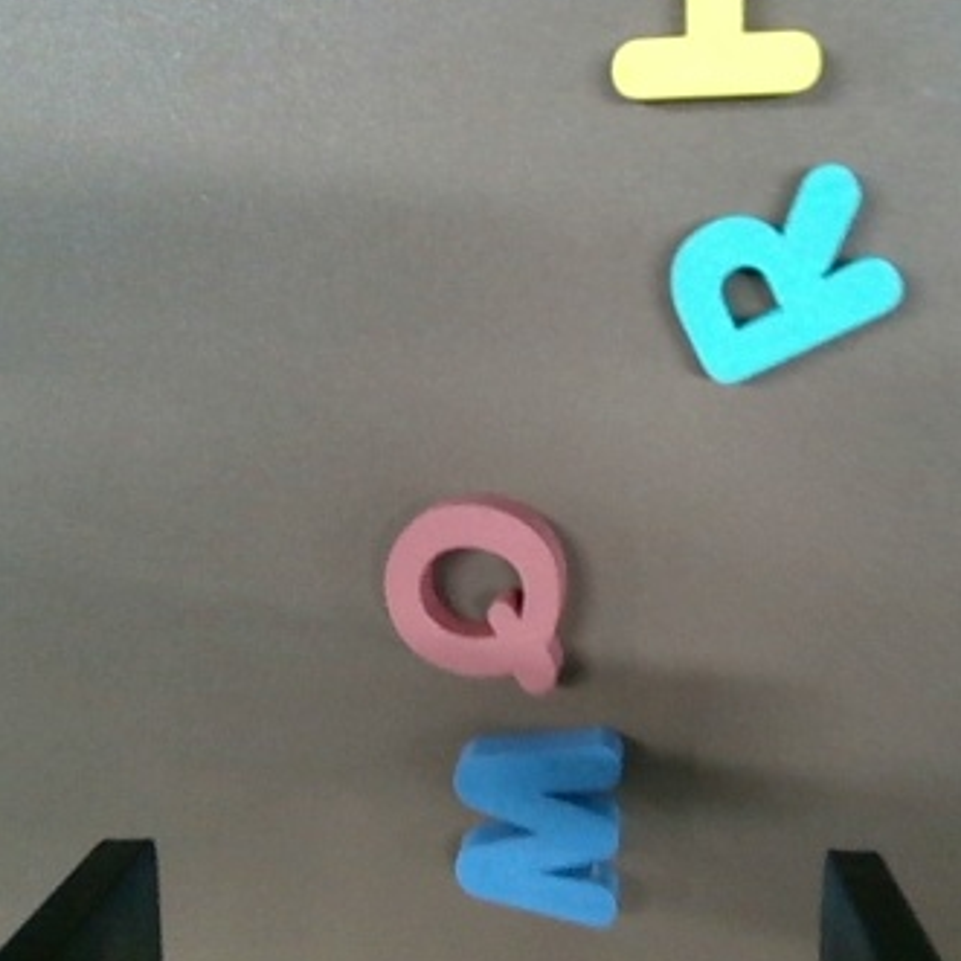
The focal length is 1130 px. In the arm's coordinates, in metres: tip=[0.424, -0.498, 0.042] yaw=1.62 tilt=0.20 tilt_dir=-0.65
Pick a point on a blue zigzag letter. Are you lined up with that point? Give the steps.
Blue zigzag letter: pixel (544, 852)
Going straight down, the gripper lands at: (537, 762)
Offset right in the image: about 0.000 m
Offset up in the image: about -0.019 m
Image right, in the arm's axes = (cos(yaw), sin(yaw)) = (cos(1.62), sin(1.62)) = (-0.049, 0.999)
Image up, in the arm's axes = (-sin(yaw), cos(yaw)) = (-0.999, -0.049)
Move = offset right * image right + offset up * image up = 0.000 * (-0.049, 0.999) + (-0.019) * (-0.999, -0.049) = (0.019, 0.001) m
Target = tip + move = (0.424, -0.498) + (0.019, 0.001) = (0.443, -0.497) m
Length of the move = sqrt(0.019^2 + 0.001^2) = 0.019 m
Lined up (within 0.02 m)? 0.019 < 0.02, so yes
